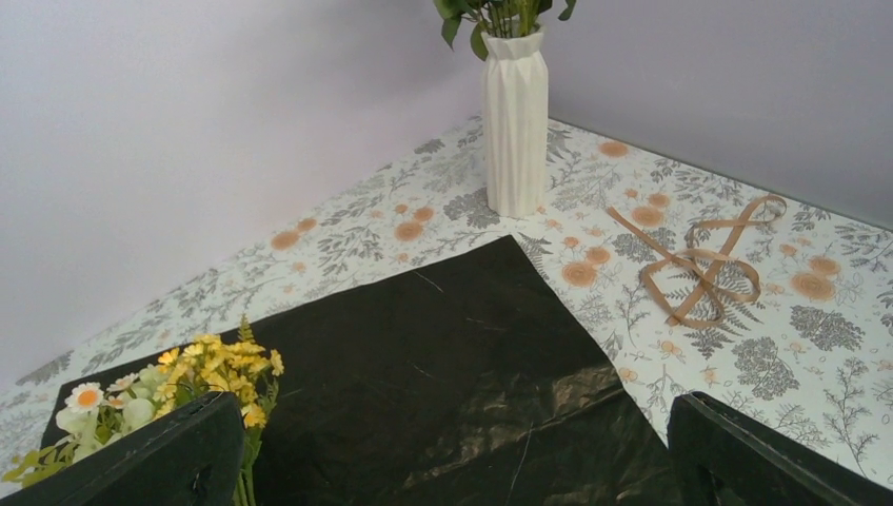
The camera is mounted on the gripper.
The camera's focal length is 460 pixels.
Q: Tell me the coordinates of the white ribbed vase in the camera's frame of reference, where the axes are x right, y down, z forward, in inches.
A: 3.0, -7.7, 19.9
